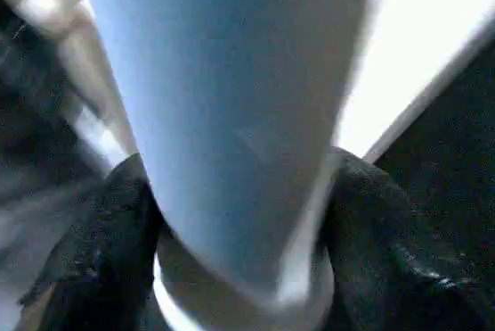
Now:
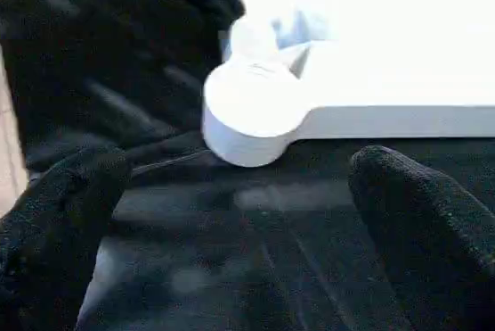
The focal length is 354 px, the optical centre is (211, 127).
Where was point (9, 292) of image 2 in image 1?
on the gripper
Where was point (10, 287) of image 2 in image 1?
on the gripper
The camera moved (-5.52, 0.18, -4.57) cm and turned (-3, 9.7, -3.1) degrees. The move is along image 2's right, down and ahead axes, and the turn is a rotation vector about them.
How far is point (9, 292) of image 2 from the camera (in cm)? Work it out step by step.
In image 1: it moves with the camera, so can't triangulate
Depth by eye ≈ 5.5 cm
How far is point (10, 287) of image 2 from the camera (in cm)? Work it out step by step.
In image 1: it moves with the camera, so can't triangulate
Depth by eye ≈ 5.5 cm
